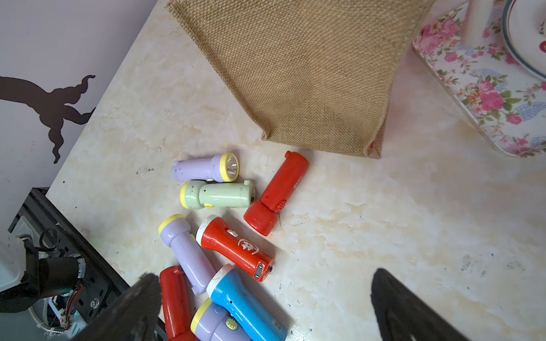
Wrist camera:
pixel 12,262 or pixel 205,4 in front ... pixel 205,4
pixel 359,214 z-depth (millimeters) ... 310
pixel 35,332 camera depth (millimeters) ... 428
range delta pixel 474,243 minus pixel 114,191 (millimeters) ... -197
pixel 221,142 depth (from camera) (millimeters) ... 412
